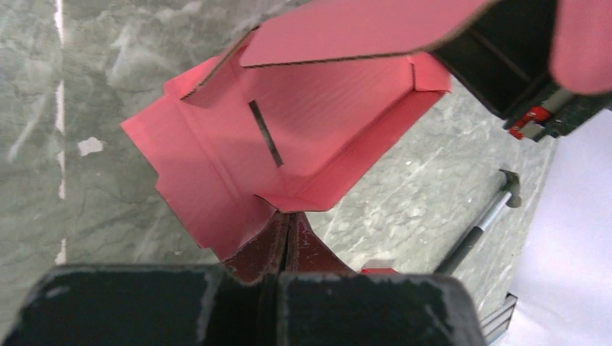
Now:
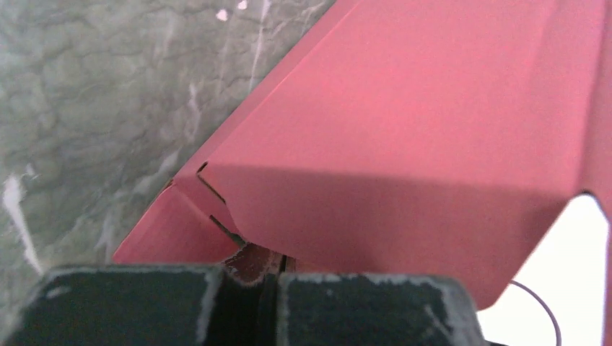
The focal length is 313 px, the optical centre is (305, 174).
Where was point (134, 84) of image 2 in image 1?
out of view
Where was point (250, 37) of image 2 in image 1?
out of view
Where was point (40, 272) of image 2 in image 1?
[62, 40]
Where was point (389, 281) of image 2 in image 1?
on the gripper
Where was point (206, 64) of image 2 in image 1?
out of view
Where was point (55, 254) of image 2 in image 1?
[77, 32]
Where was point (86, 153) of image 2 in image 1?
out of view
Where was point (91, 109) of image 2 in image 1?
out of view
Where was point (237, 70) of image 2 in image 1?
out of view
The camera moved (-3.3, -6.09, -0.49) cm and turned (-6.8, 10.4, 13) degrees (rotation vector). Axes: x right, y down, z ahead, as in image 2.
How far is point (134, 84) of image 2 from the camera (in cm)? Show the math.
Match in image 1: out of view, so can't triangulate
Depth by eye ≈ 9.4 cm
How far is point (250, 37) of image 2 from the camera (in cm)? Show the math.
Match in image 1: out of view, so can't triangulate
Depth by eye ≈ 12.3 cm
